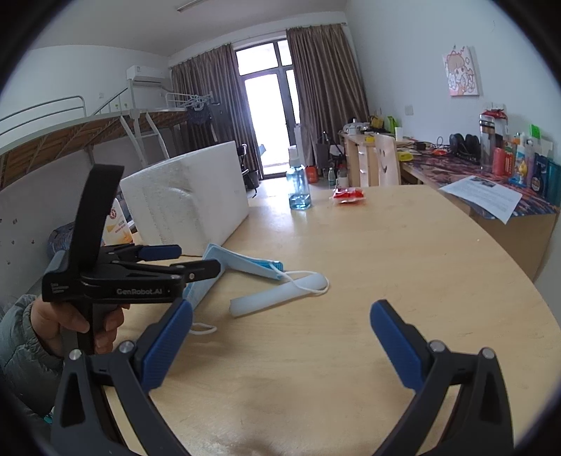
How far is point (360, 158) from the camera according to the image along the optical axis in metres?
1.705

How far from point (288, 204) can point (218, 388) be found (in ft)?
1.286

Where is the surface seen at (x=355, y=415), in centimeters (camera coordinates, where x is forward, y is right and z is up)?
(10.6, 5.2, -12.4)

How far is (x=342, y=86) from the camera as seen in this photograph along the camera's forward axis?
2.722 metres

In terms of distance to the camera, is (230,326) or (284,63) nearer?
(230,326)

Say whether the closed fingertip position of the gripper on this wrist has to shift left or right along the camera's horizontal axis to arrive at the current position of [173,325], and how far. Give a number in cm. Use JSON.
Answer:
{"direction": "left", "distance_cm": 5.0}

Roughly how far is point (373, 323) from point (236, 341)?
13.6 cm

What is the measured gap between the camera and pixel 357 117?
2.905m

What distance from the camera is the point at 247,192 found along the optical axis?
10.799ft

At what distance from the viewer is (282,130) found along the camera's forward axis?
11.288 feet

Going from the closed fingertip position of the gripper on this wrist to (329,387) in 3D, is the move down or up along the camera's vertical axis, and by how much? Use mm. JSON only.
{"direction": "down", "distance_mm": 76}

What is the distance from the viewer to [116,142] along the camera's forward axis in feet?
6.857

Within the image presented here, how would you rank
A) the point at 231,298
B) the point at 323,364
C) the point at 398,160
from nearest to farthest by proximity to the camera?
1. the point at 323,364
2. the point at 231,298
3. the point at 398,160

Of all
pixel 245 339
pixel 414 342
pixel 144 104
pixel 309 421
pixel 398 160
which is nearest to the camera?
pixel 414 342

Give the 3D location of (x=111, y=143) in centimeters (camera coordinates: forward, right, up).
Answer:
(200.4, -229.1, 128.0)

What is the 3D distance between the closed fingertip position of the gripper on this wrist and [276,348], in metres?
0.075

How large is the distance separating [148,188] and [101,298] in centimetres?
23.9

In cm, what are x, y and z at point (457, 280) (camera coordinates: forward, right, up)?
(18.6, 20.8, -4.9)

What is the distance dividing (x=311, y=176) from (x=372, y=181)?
1.720 metres

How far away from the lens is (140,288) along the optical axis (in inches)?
4.84

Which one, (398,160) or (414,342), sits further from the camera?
(398,160)

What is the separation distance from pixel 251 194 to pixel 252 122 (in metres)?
1.369

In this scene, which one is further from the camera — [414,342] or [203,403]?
[203,403]

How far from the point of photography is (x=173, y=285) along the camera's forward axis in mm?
138

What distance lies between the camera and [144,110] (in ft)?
5.041

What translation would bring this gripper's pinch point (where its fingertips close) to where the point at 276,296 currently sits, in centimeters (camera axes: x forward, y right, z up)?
(9.4, -0.6, -2.5)

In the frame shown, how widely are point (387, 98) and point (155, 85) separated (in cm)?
366.9
